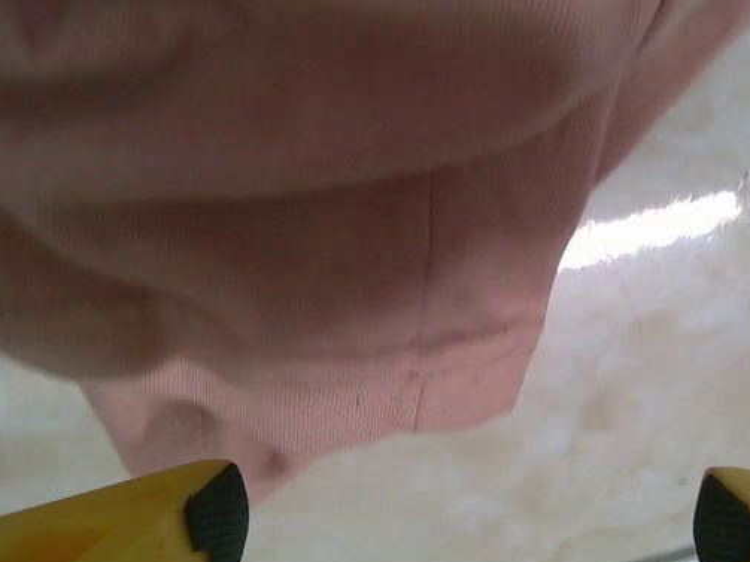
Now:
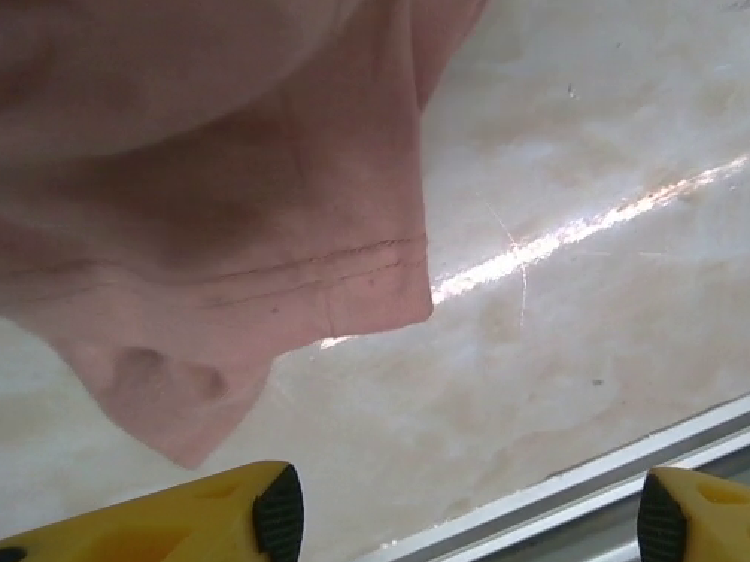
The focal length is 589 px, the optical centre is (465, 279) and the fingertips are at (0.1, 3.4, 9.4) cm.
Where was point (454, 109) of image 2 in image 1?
[623, 181]
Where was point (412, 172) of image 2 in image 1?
[557, 248]
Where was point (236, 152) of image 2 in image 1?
[371, 220]
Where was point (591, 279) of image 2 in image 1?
[706, 378]
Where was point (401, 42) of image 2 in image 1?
[604, 108]
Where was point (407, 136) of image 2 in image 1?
[568, 210]
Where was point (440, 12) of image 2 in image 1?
[654, 79]
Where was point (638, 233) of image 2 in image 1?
out of view
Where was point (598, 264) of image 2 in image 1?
[718, 363]
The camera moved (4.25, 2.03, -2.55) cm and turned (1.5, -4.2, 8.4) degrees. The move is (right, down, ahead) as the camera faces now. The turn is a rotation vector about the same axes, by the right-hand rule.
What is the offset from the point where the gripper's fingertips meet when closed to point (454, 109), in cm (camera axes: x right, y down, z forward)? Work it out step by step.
Match in image 1: (623, 181)
Lens distortion: small
Corrected for the turn = (623, 181) rotated by (-1.5, 4.2, -8.4) degrees = (654, 169)
Parallax in x = 654 − 454 = 200 px
Pixels from centre = 654 − 465 = 189 px
Depth = (focal length × move right − pixels from centre × move ahead) / parallax = (589 × 4.25 − 189 × (-2.55)) / 200 = (2503.25 − (-481.95)) / 200 = 2985.2 / 200 = 14.9 cm
Right of the camera = (x − centre x) × depth / focal length = (454 − 465) × 14.9 / 589 = -0.3 cm
Down from the camera = (y − centre y) × depth / focal length = (109 − 279) × 14.9 / 589 = -4.3 cm
Offset = (right, down, depth) − fingertips = (-0.3, -4.3, 14.9) − (0.1, 3.4, 9.4) = (-0.4, -7.7, 5.5) cm
Is that point where the fingertips would close? no
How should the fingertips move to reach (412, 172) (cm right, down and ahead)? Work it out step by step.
Match in image 1: (557, 248)
Lens distortion: small
Corrected for the turn = (557, 248) rotated by (-1.5, 4.2, -8.4) degrees = (597, 247)
Parallax in x = 597 − 412 = 185 px
Pixels from centre = 597 − 465 = 132 px
Depth = (focal length × move right − pixels from centre × move ahead) / parallax = (589 × 4.25 − 132 × (-2.55)) / 185 = (2503.25 − (-336.6)) / 185 = 2839.85 / 185 = 15.4 cm
Right of the camera = (x − centre x) × depth / focal length = (412 − 465) × 15.4 / 589 = -1.4 cm
Down from the camera = (y − centre y) × depth / focal length = (172 − 279) × 15.4 / 589 = -2.8 cm
Offset = (right, down, depth) − fingertips = (-1.4, -2.8, 15.4) − (0.1, 3.4, 9.4) = (-1.5, -6.2, 6.0) cm
Is that point where the fingertips would close? no
